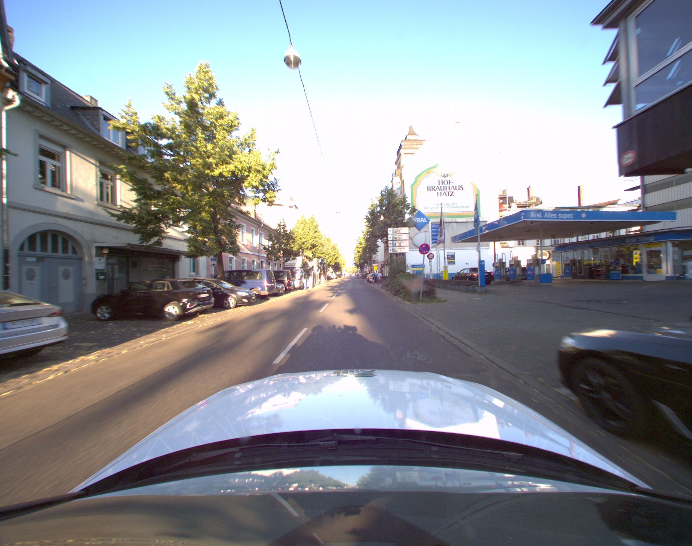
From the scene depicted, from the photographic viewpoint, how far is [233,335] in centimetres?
677

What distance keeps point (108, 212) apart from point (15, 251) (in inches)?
167

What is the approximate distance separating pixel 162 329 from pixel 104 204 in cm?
987

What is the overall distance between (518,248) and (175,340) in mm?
39921

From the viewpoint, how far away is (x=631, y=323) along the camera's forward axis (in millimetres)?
2656

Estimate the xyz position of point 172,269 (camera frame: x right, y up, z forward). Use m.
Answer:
(-12.20, 0.13, 17.75)

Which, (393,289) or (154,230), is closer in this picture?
(154,230)

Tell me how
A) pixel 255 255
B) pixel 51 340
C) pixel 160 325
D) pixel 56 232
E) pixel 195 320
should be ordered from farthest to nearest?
pixel 255 255 → pixel 56 232 → pixel 195 320 → pixel 160 325 → pixel 51 340

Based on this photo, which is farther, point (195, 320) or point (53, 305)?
point (195, 320)

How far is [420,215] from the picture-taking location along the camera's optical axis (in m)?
24.9

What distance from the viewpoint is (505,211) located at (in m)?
40.2

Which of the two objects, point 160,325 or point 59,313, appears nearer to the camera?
point 59,313

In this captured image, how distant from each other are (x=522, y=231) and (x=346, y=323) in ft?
61.2

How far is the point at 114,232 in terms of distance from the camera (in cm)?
1350

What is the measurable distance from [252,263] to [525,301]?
94.5 feet

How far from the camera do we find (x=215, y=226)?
14.7m

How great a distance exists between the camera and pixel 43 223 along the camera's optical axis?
1045 centimetres

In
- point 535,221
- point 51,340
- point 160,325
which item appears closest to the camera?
point 51,340

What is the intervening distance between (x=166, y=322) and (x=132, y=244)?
6782 millimetres

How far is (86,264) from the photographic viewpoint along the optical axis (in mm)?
12181

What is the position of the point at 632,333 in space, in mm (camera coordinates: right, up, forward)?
(2517, -548, 2315)

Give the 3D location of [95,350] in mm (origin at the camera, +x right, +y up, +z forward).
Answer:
(-5589, -1703, 5674)

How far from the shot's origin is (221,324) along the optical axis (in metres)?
8.53
